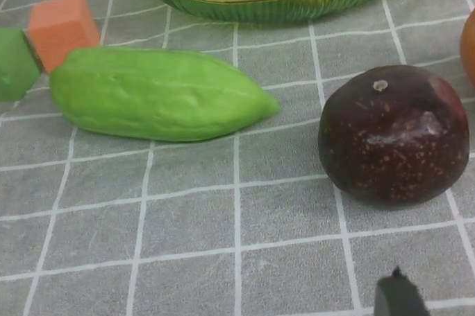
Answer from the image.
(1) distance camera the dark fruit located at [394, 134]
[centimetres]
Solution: around 25.3 cm
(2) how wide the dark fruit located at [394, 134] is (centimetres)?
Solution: around 6.2 cm
